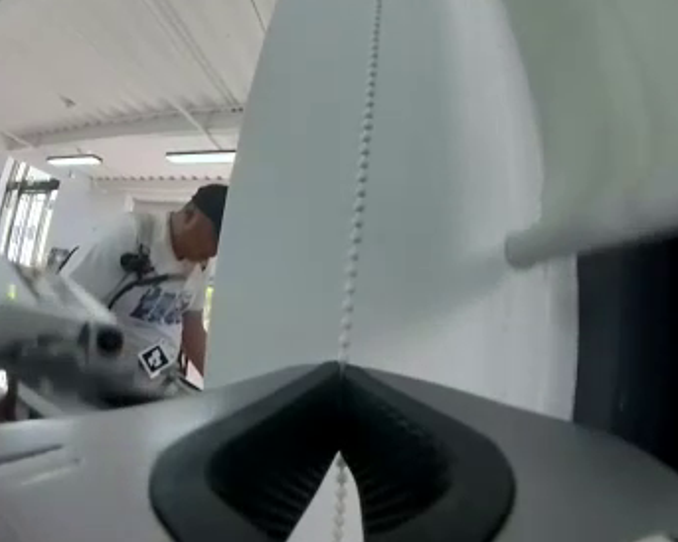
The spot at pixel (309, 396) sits 9.5 cm from the camera.
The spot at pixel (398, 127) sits 18.6 cm from the camera.
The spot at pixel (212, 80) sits 218.4 cm from the camera.
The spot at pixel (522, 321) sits 17.0 cm from the camera.
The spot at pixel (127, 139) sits 288.0 cm from the camera.
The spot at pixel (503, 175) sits 17.8 cm from the camera.
